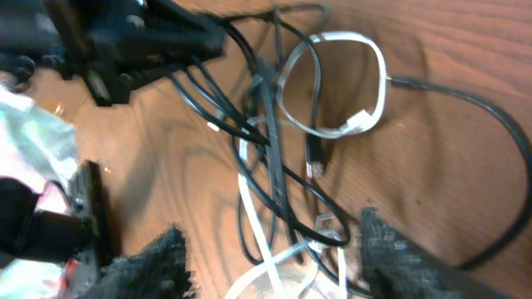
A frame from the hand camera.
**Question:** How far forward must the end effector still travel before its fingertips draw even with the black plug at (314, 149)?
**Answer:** 0.144 metres.

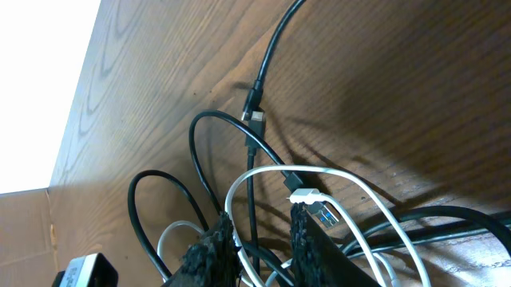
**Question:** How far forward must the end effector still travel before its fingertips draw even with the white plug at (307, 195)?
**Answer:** 0.060 metres.

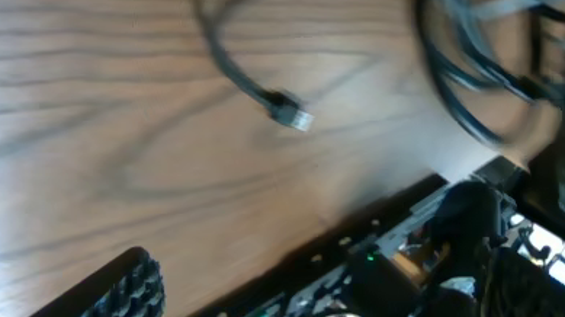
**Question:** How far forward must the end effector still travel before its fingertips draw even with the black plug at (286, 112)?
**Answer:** 0.177 metres.

